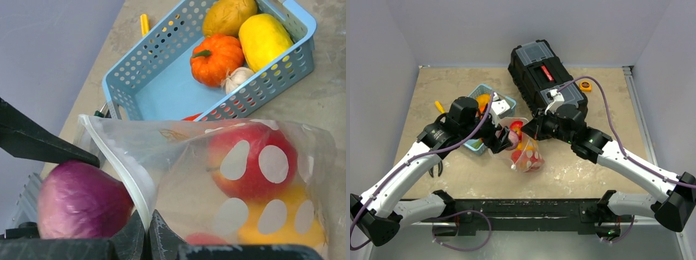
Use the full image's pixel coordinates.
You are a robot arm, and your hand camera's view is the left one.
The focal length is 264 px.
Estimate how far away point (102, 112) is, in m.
0.605
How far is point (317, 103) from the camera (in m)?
0.339
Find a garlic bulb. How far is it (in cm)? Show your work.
Location: (236, 78)
Edges: (223, 88), (248, 69)
Apparent size = sqrt((248 - 223)**2 + (88 - 69)**2) = 31 px
Real size ~ 4.3 cm
Depth = focal length * real size / apparent size = 264 * 4.3 / 31 = 36.6 cm
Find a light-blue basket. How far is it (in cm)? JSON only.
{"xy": [164, 91], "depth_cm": 50.5}
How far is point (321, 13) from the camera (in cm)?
36.8
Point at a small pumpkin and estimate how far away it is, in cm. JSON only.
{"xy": [217, 57], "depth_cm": 39.1}
